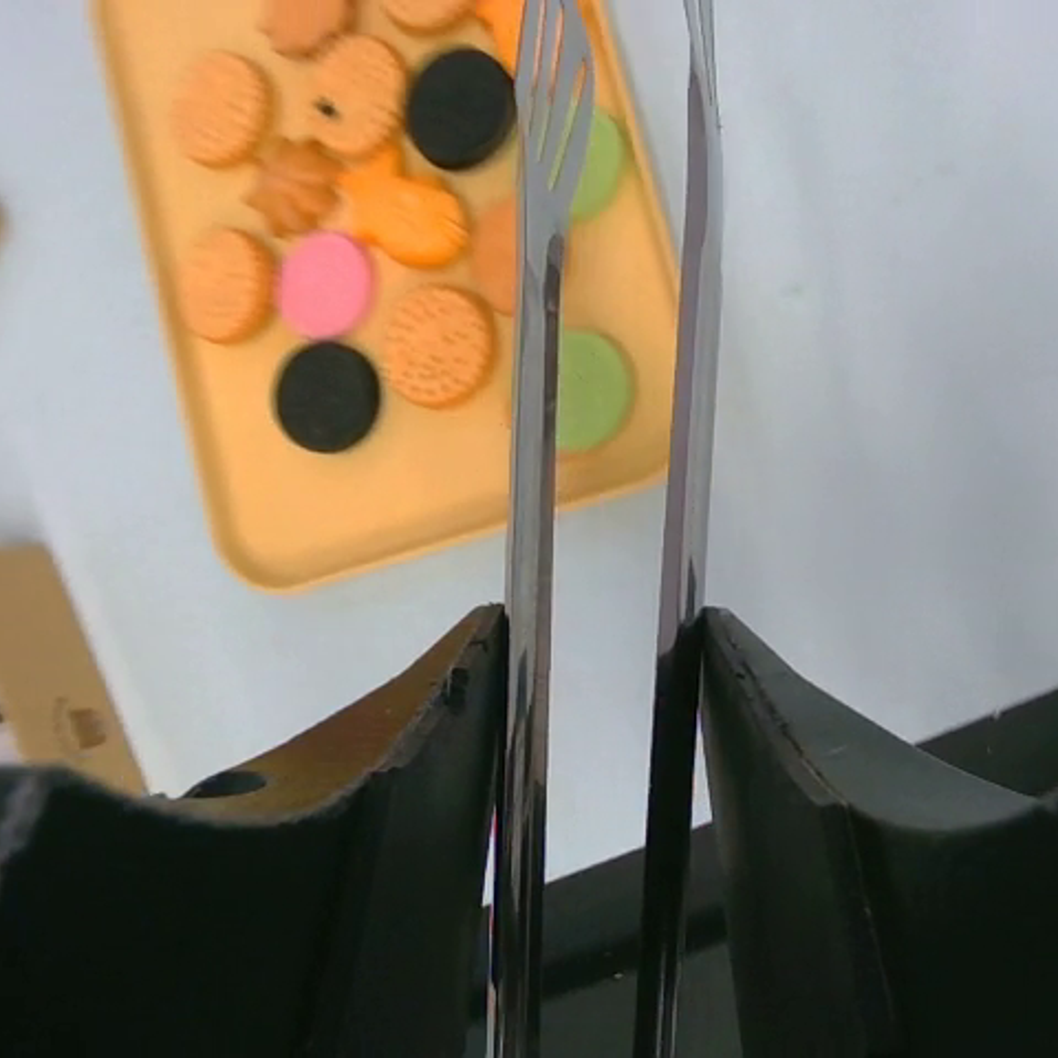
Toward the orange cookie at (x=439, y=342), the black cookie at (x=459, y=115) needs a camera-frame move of 0.8 cm to the left, 8.6 cm down and 0.4 cm forward.
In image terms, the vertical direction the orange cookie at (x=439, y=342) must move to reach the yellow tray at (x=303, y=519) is down.
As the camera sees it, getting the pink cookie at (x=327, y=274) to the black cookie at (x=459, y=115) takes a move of 5.8 cm to the right, 5.4 cm up and 2.3 cm back.
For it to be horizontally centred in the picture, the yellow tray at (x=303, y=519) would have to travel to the right.
